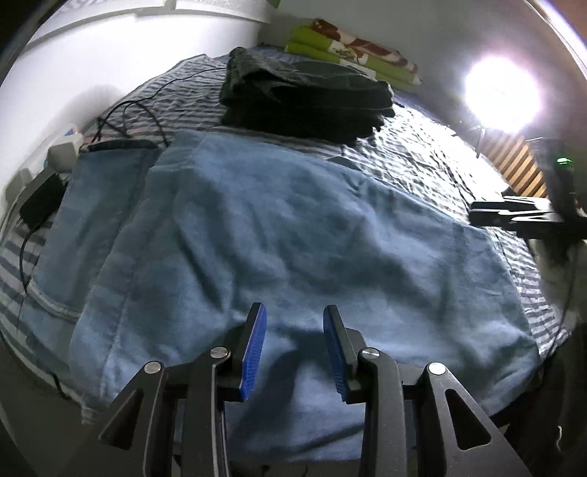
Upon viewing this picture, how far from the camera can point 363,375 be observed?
7.0cm

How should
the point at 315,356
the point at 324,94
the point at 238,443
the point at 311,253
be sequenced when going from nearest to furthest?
the point at 238,443, the point at 315,356, the point at 311,253, the point at 324,94

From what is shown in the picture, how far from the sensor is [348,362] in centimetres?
7.3

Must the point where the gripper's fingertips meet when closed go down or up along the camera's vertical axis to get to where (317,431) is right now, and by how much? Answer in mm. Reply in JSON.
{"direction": "down", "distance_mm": 57}

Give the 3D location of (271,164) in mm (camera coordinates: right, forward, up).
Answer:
(-17, 175, 71)

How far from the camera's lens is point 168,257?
12.1cm

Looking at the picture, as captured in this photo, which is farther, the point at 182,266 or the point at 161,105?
the point at 161,105

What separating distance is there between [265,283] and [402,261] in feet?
0.359

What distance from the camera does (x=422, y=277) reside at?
171mm

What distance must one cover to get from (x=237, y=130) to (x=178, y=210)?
0.215 metres

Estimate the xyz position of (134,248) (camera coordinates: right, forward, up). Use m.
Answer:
(-0.099, 0.118, 0.003)

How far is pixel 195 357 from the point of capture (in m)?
0.101

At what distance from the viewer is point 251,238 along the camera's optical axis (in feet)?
0.472

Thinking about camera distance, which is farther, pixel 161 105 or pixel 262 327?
pixel 161 105

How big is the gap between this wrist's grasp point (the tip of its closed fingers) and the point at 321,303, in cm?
2.1

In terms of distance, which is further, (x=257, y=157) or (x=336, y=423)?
(x=257, y=157)

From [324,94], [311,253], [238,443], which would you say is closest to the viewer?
[238,443]

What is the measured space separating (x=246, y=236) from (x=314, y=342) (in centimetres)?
7.6

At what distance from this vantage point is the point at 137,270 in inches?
4.39

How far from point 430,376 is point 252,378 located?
65mm

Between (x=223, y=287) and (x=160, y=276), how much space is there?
38 millimetres

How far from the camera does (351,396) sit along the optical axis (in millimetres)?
64

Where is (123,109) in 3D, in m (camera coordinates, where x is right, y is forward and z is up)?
(-0.327, 0.282, 0.276)

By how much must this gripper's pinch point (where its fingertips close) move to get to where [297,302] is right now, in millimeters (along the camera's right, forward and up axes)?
(3, 7, 5)

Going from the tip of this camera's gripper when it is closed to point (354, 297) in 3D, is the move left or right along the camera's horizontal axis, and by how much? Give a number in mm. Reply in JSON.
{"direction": "right", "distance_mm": 42}

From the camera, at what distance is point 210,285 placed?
0.402 feet

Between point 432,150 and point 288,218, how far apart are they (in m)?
0.511
